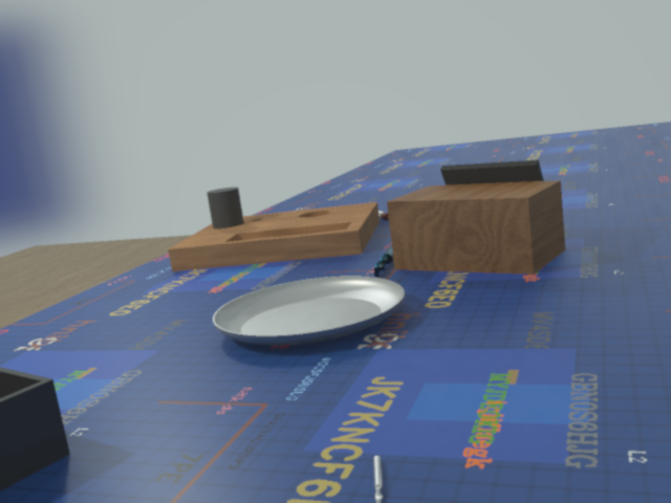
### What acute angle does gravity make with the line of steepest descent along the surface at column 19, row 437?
0°

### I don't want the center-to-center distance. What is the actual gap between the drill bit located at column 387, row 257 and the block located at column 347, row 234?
3.5 cm

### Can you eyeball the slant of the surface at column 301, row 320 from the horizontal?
0°

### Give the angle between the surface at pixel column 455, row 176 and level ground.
66°

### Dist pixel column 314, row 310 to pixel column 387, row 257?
14.9 cm

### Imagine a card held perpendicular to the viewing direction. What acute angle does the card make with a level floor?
78°

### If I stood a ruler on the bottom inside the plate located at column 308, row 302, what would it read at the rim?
1.3 cm

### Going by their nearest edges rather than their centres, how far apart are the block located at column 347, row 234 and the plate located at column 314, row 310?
14.7 cm

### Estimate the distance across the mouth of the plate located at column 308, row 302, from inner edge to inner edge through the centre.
14.5 cm

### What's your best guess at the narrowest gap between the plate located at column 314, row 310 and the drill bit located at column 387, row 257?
4.8 cm

